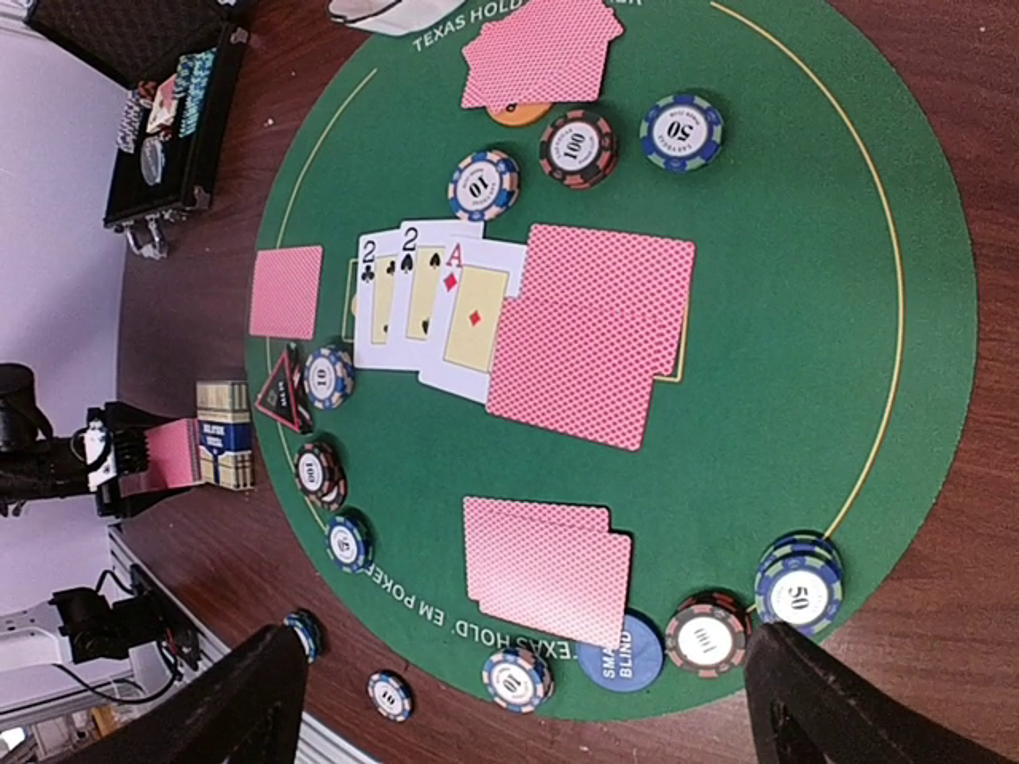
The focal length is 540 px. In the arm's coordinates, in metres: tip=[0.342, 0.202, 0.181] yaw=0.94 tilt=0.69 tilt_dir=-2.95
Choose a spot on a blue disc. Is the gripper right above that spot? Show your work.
Blue disc: pixel (623, 658)
Spot straight below the gripper: (710, 503)
Offset right in the image ~ -0.041 m
Offset up in the image ~ -0.086 m
Image right, in the arm's axes = (cos(yaw), sin(yaw)) = (cos(0.94), sin(0.94)) = (0.590, 0.808)
Image up, in the arm's axes = (-sin(yaw), cos(yaw)) = (-0.808, 0.590)
Move = offset right * image right + offset up * image up = -0.041 * (0.590, 0.808) + (-0.086) * (-0.808, 0.590) = (0.045, -0.084) m
Goal = tip + move = (0.342, 0.202) + (0.045, -0.084) = (0.387, 0.118) m
Length of the move = sqrt(0.045**2 + (-0.084)**2) = 0.095 m
Lined up (within 0.02 m)? 0.095 >= 0.02, so no
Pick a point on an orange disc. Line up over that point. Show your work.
Orange disc: pixel (518, 112)
Spot straight below the gripper: (710, 503)
Offset right in the image ~ -0.091 m
Offset up in the image ~ 0.208 m
Image right, in the arm's axes = (cos(yaw), sin(yaw)) = (cos(0.94), sin(0.94)) = (0.590, 0.808)
Image up, in the arm's axes = (-sin(yaw), cos(yaw)) = (-0.808, 0.590)
Move = offset right * image right + offset up * image up = -0.091 * (0.590, 0.808) + 0.208 * (-0.808, 0.590) = (-0.222, 0.049) m
Goal = tip + move = (0.342, 0.202) + (-0.222, 0.049) = (0.120, 0.251) m
Length of the move = sqrt((-0.222)**2 + 0.049**2) = 0.227 m
Lined up to begin with (within 0.02 m)? 0.227 >= 0.02, so no
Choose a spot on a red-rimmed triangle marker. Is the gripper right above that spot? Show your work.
Red-rimmed triangle marker: pixel (285, 389)
Spot straight below the gripper: (710, 503)
Offset right in the image ~ -0.289 m
Offset up in the image ~ 0.059 m
Image right, in the arm's axes = (cos(yaw), sin(yaw)) = (cos(0.94), sin(0.94)) = (0.590, 0.808)
Image up, in the arm's axes = (-sin(yaw), cos(yaw)) = (-0.808, 0.590)
Move = offset right * image right + offset up * image up = -0.289 * (0.590, 0.808) + 0.059 * (-0.808, 0.590) = (-0.218, -0.199) m
Goal = tip + move = (0.342, 0.202) + (-0.218, -0.199) = (0.124, 0.003) m
Length of the move = sqrt((-0.218)**2 + (-0.199)**2) = 0.295 m
Lined up (within 0.02 m)? 0.295 >= 0.02, so no
